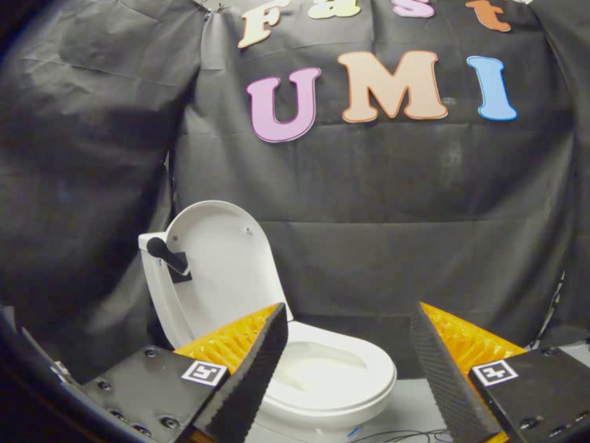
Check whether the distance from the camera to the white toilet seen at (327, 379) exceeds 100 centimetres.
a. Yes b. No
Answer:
b
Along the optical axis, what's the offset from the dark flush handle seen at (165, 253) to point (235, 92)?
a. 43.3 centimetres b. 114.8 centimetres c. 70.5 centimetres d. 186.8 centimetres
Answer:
a
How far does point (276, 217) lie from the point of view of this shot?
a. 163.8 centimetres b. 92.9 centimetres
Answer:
b
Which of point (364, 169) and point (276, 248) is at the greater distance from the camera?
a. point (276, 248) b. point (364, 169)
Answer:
a
